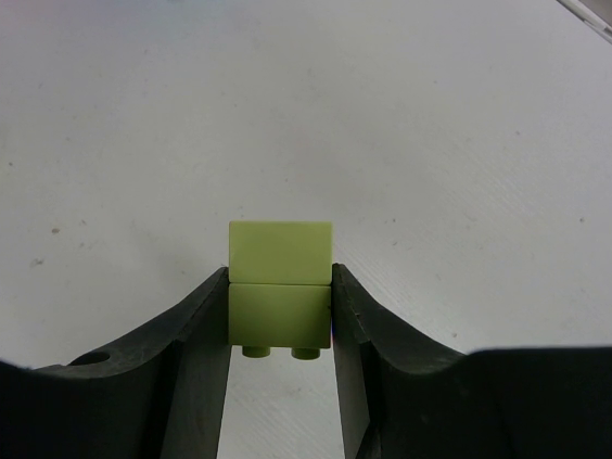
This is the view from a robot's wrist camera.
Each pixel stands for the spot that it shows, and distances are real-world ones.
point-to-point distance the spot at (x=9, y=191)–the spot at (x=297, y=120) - 242 mm
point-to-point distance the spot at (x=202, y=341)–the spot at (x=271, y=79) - 320 mm
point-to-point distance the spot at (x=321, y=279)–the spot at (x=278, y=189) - 230 mm
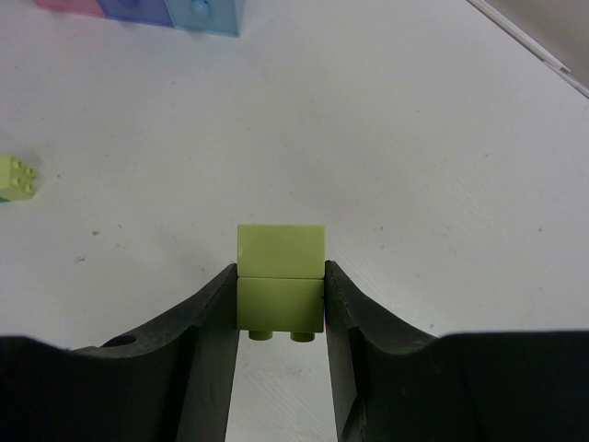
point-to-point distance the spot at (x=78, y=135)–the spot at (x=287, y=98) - 215 mm
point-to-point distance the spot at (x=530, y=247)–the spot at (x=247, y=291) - 340 mm
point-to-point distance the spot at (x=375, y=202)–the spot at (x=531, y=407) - 339 mm
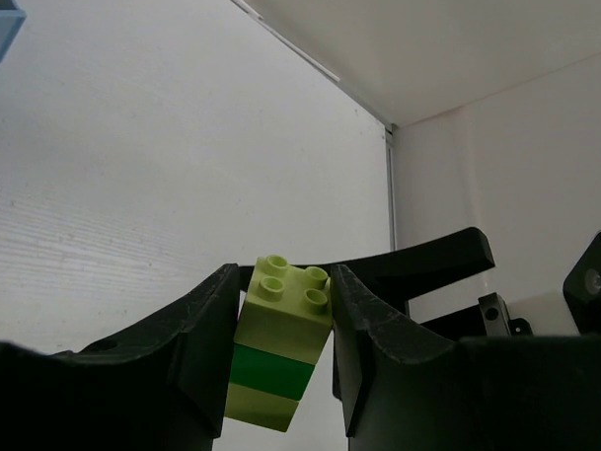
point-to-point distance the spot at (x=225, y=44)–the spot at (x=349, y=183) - 307 mm
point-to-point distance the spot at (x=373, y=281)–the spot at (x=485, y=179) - 670 mm
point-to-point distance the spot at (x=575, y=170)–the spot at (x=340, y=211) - 409 mm
